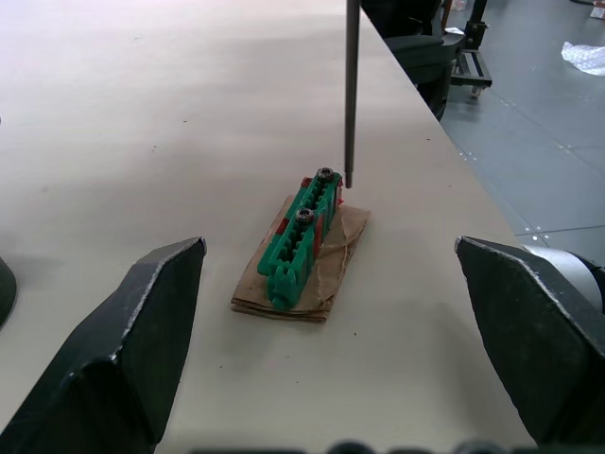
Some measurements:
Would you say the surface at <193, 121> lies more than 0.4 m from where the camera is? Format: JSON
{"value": false}

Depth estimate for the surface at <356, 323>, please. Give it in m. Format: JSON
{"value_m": 0.102}

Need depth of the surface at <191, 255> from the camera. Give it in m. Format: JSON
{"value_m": 0.099}

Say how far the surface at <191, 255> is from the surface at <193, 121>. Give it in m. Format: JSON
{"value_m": 0.110}

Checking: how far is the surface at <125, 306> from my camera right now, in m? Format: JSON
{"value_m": 0.066}

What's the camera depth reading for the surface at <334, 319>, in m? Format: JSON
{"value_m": 0.102}

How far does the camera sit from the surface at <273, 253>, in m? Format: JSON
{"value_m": 0.099}

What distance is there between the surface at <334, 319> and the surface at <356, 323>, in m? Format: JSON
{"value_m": 0.006}

